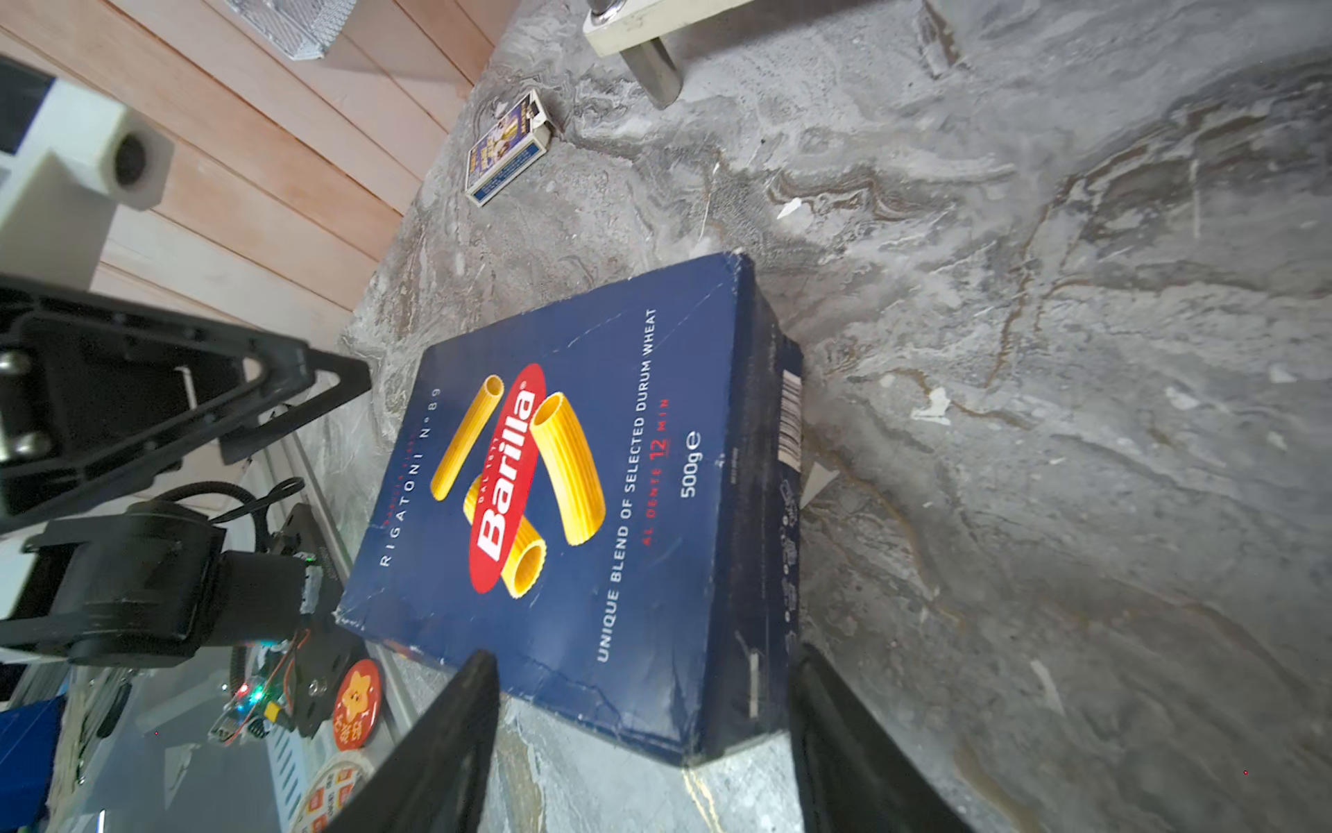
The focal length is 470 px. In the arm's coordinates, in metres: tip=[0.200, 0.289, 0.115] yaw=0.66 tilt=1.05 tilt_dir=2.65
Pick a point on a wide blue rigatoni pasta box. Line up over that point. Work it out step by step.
Wide blue rigatoni pasta box: pixel (585, 530)
Spot straight below the gripper: (697, 668)
Gap right in the picture ≈ -0.039 m
Gap up in the picture ≈ 0.036 m
Picture right, in the arm's axes = (cos(yaw), sin(yaw)) = (cos(0.66), sin(0.66)) = (0.790, 0.613)
Picture up, in the arm's axes = (-sin(yaw), cos(yaw)) = (-0.613, 0.790)
Move = gap right * picture right + gap up * picture up = -0.039 * (0.790, 0.613) + 0.036 * (-0.613, 0.790) = (-0.053, 0.005) m
Goal = tip + move = (0.200, 0.289) + (-0.053, 0.005) = (0.147, 0.294) m
Distance to move = sqrt((-0.053)^2 + 0.005^2) = 0.053 m
Lined up to begin with (within 0.02 m)? 0.053 >= 0.02, so no
